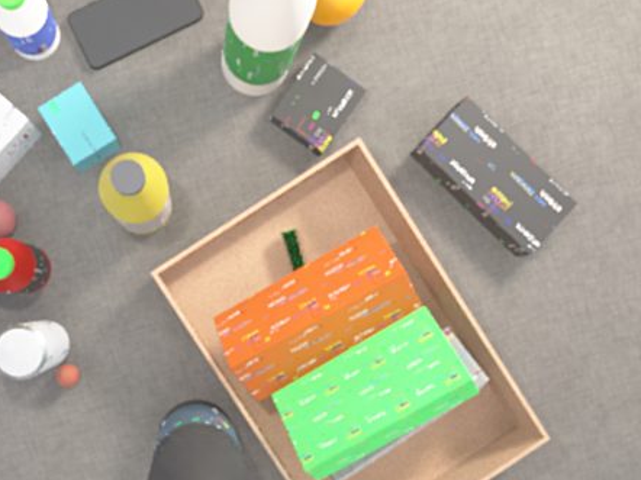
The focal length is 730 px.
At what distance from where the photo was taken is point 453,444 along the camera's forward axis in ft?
2.823

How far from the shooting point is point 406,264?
0.867 meters

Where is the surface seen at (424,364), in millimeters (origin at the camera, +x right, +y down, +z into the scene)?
(99, 121, 714)

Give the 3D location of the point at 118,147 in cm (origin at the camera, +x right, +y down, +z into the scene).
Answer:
(-22.5, -10.4, 81.0)

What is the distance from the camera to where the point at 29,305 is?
0.790 m

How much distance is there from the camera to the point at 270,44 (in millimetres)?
688

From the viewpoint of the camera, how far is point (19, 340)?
2.164 ft

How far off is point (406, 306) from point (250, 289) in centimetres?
18.8

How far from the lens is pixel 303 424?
0.723 metres

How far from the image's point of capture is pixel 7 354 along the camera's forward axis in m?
0.657

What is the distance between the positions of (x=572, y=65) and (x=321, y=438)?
532mm

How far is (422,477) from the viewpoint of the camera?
0.851 m

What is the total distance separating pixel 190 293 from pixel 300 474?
24.4 cm
